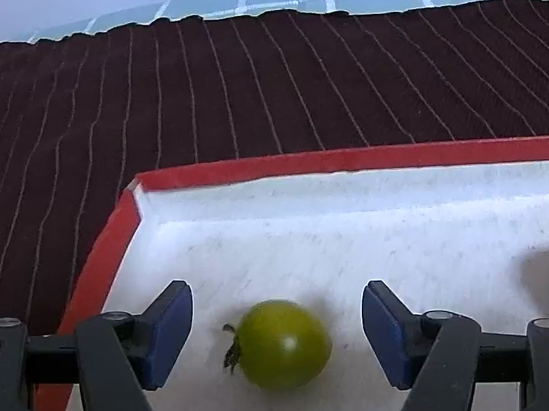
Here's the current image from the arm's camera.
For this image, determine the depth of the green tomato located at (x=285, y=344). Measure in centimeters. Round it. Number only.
16
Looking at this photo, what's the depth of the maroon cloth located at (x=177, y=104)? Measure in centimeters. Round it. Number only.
34
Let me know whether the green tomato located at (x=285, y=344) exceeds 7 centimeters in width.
Nope.
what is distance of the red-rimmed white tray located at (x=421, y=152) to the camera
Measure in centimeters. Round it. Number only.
22
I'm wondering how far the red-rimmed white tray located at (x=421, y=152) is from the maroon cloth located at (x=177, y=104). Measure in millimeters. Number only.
189
